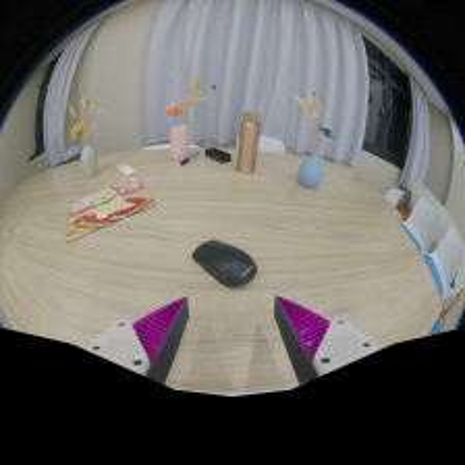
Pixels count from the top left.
The small dark mouse less wide than 2 centimetres? True or false?

false

camera to the small dark mouse distance pls
[cm] Leave out the unit.

26.3

